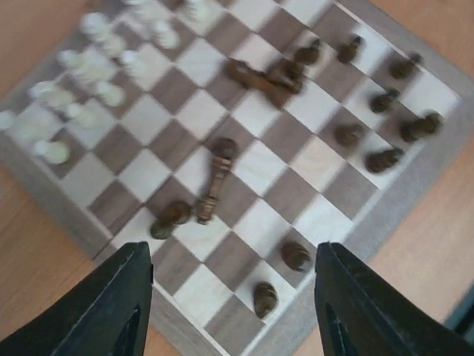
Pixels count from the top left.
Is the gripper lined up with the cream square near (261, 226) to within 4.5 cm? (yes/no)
no
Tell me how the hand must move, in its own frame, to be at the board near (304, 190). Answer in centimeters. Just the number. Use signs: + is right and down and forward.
(5.1, 8.1, 15.5)
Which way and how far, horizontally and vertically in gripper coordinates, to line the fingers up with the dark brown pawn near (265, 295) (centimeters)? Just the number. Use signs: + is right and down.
(2.0, 11.4)
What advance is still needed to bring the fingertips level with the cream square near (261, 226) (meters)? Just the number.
0.141
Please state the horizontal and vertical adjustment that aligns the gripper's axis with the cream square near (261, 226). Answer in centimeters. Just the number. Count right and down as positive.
(1.9, 10.3)
